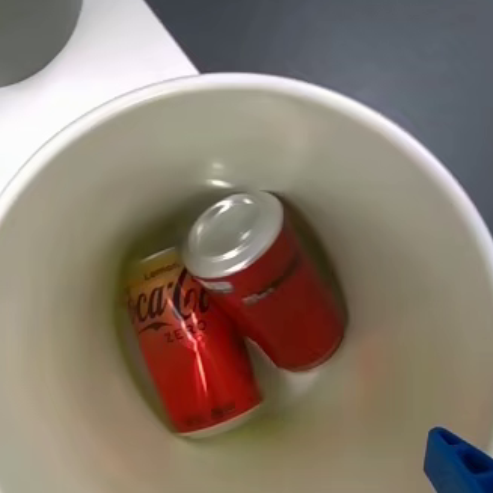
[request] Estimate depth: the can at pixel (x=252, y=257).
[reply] 33.8 cm
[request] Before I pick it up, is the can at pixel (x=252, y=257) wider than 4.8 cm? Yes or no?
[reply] Yes
